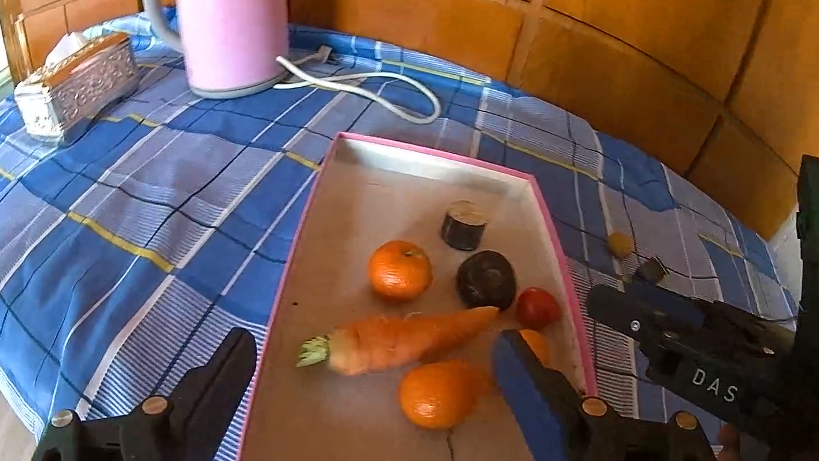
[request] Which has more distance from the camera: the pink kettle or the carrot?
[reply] The pink kettle
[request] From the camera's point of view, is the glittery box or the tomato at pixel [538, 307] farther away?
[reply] The glittery box
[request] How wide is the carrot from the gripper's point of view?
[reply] Approx. 26 millimetres
